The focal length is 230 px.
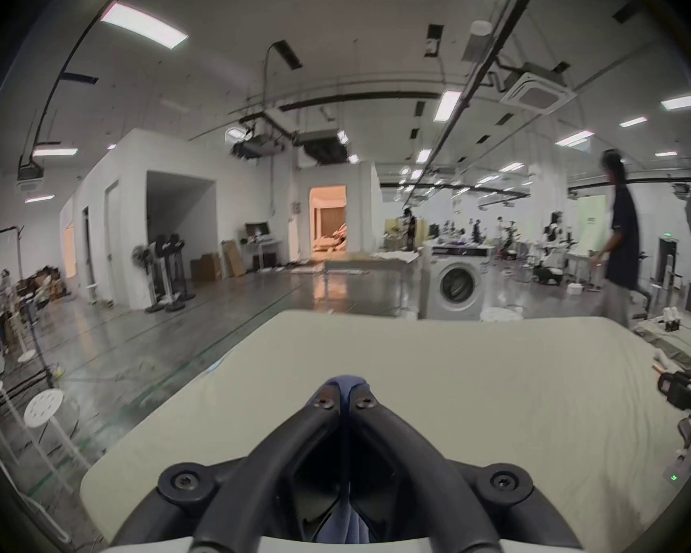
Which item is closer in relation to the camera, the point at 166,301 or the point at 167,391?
the point at 167,391

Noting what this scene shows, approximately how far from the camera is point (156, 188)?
3.790 meters

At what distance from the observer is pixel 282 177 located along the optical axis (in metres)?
6.317

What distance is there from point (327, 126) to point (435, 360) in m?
9.268

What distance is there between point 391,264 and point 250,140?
545.0 centimetres

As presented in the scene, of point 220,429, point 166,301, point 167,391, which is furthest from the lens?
point 166,301

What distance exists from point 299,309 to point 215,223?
11.521 feet

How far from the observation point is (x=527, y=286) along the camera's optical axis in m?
3.711

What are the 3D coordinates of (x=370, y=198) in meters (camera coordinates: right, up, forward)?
(0.783, 2.428, 6.806)

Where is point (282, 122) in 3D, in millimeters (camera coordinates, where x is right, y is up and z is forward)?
(-1347, 3324, 4093)

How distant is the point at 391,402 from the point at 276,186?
274.03 inches

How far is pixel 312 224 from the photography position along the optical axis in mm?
7286

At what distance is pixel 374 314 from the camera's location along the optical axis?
2.718 meters

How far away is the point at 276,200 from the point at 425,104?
5903 mm

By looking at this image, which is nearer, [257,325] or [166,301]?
[257,325]

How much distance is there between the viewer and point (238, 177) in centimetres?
532.4

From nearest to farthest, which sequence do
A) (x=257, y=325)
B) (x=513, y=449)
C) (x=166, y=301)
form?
(x=513, y=449) < (x=257, y=325) < (x=166, y=301)

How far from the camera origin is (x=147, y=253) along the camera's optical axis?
110.10 inches

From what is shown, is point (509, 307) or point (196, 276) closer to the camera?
point (509, 307)

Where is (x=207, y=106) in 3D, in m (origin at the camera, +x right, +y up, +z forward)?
(-4.235, 5.354, 4.968)

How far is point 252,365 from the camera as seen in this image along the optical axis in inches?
26.51

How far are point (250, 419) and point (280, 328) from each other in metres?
0.540

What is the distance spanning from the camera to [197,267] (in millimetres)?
4828
